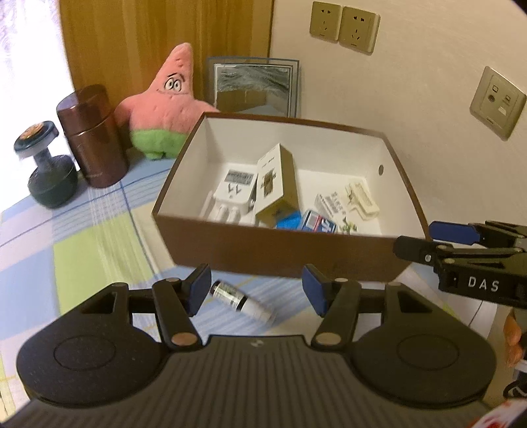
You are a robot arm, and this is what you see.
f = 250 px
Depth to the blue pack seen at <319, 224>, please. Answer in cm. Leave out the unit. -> 35.5
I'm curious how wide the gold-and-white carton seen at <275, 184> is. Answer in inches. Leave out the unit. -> 2.7
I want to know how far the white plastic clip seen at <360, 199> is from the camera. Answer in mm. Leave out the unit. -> 414
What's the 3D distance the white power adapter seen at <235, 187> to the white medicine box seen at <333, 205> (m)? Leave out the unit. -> 0.166
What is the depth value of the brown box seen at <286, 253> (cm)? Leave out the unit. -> 28.3
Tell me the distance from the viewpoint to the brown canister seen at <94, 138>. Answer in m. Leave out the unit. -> 0.369
